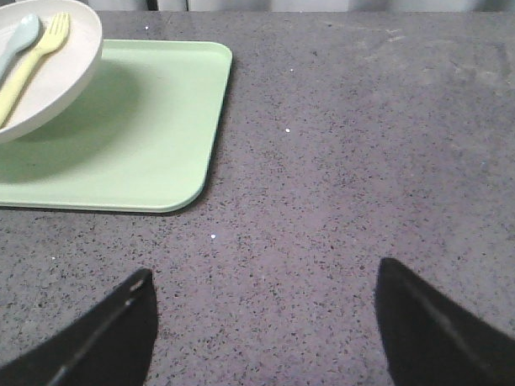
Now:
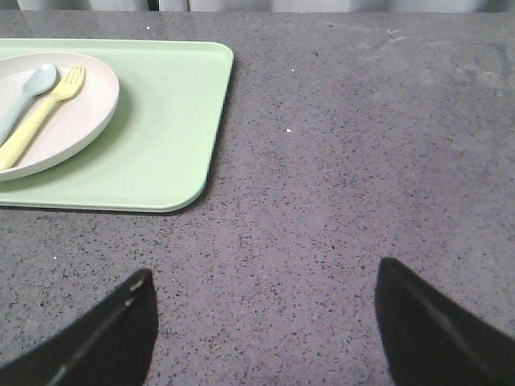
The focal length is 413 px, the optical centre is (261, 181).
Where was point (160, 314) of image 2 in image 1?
[158, 314]
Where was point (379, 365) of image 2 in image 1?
[378, 365]
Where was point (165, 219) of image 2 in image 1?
[164, 220]
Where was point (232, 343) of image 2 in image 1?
[231, 344]
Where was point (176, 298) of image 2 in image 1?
[174, 298]
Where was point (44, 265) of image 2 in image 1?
[42, 265]
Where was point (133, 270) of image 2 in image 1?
[132, 270]
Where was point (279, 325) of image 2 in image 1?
[278, 326]
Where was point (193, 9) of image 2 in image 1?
[191, 9]
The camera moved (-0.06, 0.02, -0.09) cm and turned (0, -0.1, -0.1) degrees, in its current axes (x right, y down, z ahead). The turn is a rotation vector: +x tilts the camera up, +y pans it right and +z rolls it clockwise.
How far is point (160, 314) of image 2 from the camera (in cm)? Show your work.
In image 1: (158, 314)
Lens distortion: small
With the camera's turn undone = (158, 314) rotated by (0, 0.1, 0.1) degrees = (159, 314)
Disparity in x = 159 - 160 = -1 px, too small to triangulate
Depth ≈ 28.8 cm
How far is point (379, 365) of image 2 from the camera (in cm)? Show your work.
In image 1: (378, 365)
Lens distortion: small
With the camera's turn undone = (378, 365) rotated by (0, 0.1, 0.1) degrees = (378, 365)
Disparity in x = 378 - 379 = -1 px, too small to triangulate
Depth ≈ 26.2 cm
